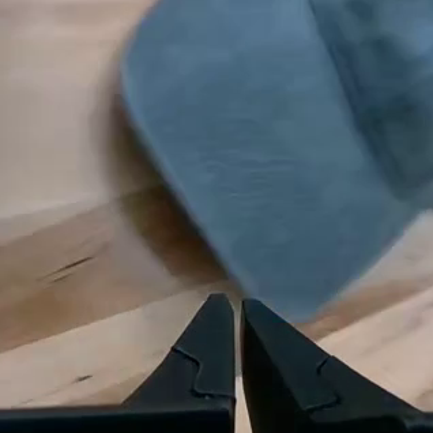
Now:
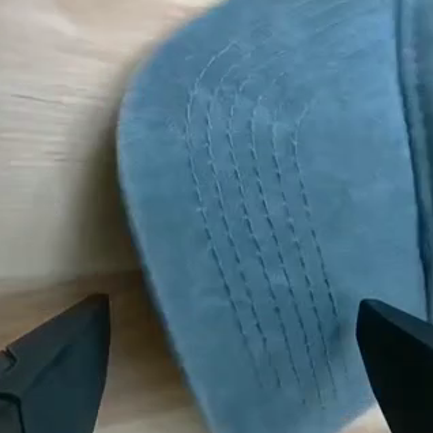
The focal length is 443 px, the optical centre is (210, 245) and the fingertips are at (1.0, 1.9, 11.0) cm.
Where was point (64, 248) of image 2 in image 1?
[105, 177]
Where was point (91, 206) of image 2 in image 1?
[116, 145]
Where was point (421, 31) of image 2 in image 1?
out of view
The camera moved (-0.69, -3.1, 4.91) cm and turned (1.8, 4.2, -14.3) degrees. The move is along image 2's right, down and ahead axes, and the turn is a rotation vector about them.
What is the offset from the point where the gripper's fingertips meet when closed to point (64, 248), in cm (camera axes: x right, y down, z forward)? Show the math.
Match in image 1: (105, 177)
Lens distortion: small
Without the rotation = (105, 177) rotated by (-1.8, -4.2, 14.3) degrees = (90, 162)
Shift in y = 162 - 248 = -86 px
Pixels from centre = 162 - 245 = -83 px
Depth = (focal length · move down - pixels from centre · move ahead) / shift = (443 · (-3.1) - (-83) · 4.91) / (-86) = (-1373.3 - (-407.53)) / (-86) = -965.77 / (-86) = 11.2 cm
Right of the camera = (x - centre x) · depth / focal length = (64 - 210) · 11.2 / 443 = -3.7 cm
Down from the camera = (y - centre y) · depth / focal length = (248 - 245) · 11.2 / 443 = 0.1 cm
Offset = (right, down, depth) - fingertips = (-3.7, 0.1, 11.2) - (1.0, 1.9, 11.0) = (-4.7, -1.8, 0.2) cm
If I closed now, would that point be between the fingertips? maybe
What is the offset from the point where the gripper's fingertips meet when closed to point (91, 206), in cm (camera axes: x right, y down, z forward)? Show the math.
Match in image 1: (116, 145)
Lens distortion: small
Without the rotation = (116, 145) rotated by (-1.8, -4.2, 14.3) degrees = (109, 134)
Shift in y = 134 - 206 = -72 px
Pixels from centre = 134 - 245 = -111 px
Depth = (focal length · move down - pixels from centre · move ahead) / shift = (443 · (-3.1) - (-111) · 4.91) / (-72) = (-1373.3 - (-545.01)) / (-72) = -828.29 / (-72) = 11.5 cm
Right of the camera = (x - centre x) · depth / focal length = (91 - 210) · 11.5 / 443 = -3.1 cm
Down from the camera = (y - centre y) · depth / focal length = (206 - 245) · 11.5 / 443 = -1.0 cm
Offset = (right, down, depth) - fingertips = (-3.1, -1.0, 11.5) - (1.0, 1.9, 11.0) = (-4.1, -2.9, 0.5) cm
If I closed now, would that point be between the fingertips? no
